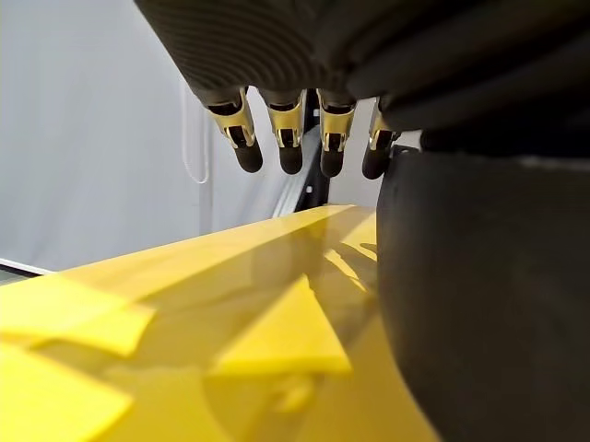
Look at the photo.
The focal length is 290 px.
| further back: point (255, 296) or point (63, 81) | Point (63, 81) |
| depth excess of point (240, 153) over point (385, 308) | 2 inches |
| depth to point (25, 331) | 3 inches |
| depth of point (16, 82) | 33 inches |
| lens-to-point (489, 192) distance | 2 inches |
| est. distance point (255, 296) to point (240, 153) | 3 inches |
